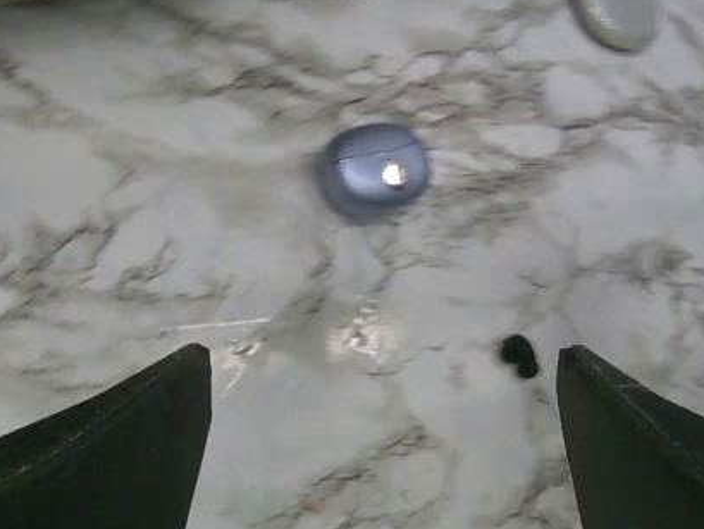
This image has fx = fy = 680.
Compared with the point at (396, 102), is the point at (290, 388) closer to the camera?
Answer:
Yes
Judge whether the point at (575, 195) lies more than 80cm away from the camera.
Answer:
No
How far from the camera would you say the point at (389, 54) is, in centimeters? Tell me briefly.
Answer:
Estimated at 40.8cm.
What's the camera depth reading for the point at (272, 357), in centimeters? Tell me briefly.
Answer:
It's about 31.8cm away.
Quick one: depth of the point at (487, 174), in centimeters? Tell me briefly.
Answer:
About 41.7cm.
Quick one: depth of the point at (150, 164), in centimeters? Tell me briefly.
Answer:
I'd estimate 31.8cm.
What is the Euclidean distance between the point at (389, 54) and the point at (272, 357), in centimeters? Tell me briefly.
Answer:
Close to 20.1cm.
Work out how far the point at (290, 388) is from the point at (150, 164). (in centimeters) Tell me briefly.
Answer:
Looks like 12.1cm.
